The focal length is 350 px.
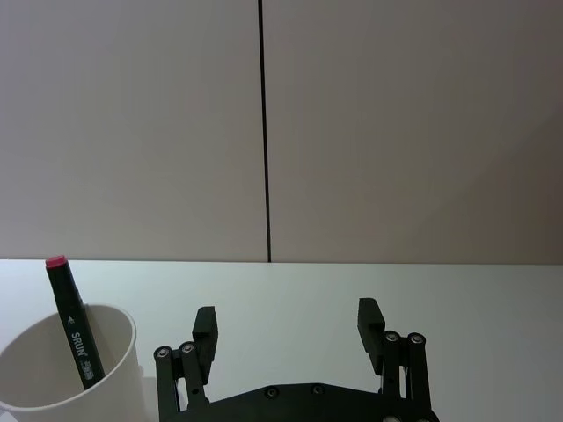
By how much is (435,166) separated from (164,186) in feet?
1.106

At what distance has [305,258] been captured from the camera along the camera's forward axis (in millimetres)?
493

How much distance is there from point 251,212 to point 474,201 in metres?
0.285

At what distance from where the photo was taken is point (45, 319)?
0.255 metres

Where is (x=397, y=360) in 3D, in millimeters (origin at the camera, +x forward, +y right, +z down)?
(146, 50, 63)

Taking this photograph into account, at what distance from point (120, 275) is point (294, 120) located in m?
0.317

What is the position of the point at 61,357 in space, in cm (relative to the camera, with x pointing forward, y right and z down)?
(26.5, -16.8, 11.3)

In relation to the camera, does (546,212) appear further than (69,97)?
Yes

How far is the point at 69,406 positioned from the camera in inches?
7.92

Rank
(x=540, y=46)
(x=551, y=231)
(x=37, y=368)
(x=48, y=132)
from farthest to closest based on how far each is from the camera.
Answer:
1. (x=551, y=231)
2. (x=48, y=132)
3. (x=540, y=46)
4. (x=37, y=368)

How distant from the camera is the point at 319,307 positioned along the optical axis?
0.425 metres

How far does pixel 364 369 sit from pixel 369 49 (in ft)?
1.079

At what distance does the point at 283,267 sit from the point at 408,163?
216 millimetres

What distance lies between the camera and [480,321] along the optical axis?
403 mm

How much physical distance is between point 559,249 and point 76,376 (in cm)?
57.8

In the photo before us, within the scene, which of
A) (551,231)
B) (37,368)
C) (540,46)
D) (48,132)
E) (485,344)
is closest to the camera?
(37,368)

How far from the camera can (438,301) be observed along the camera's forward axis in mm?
430

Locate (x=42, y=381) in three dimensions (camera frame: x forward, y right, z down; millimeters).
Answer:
(252, -174, 126)

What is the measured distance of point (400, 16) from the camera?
0.338m

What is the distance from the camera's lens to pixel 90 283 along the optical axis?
0.464 meters

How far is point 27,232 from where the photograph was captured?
48.8cm

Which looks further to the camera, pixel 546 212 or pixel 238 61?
pixel 546 212

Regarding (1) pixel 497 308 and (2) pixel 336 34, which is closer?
(2) pixel 336 34
